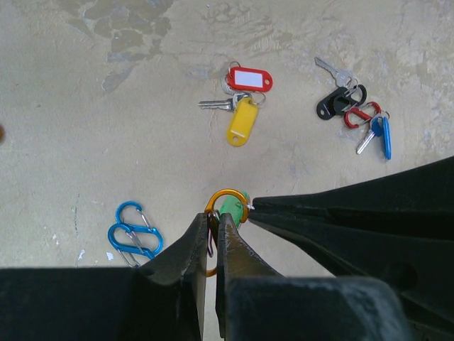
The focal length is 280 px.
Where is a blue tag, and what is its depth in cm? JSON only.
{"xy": [386, 134], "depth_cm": 30.9}
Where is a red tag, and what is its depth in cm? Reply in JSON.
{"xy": [243, 78], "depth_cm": 27.2}
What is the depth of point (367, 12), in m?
0.328
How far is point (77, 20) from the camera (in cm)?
23.9
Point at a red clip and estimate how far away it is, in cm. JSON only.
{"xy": [355, 110], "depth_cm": 30.5}
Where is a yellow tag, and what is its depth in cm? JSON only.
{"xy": [246, 110], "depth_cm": 26.9}
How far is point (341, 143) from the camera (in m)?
0.302
